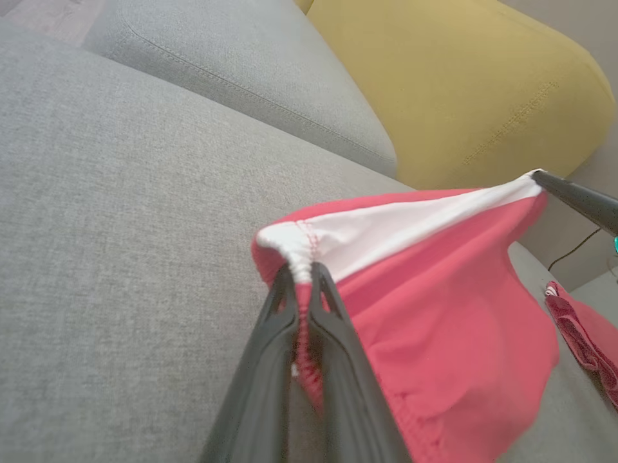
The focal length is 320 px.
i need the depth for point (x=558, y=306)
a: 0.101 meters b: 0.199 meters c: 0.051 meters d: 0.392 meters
d: 0.392 meters
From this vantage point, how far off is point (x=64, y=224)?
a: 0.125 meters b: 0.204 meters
a: 0.125 meters
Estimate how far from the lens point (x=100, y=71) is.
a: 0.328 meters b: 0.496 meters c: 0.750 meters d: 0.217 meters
d: 0.217 meters
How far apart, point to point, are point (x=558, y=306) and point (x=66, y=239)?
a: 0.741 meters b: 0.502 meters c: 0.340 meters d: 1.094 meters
b: 0.502 meters
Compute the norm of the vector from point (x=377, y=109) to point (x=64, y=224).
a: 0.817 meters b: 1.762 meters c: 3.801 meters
a: 0.817 meters
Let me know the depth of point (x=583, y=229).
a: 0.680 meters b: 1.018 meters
a: 0.680 meters
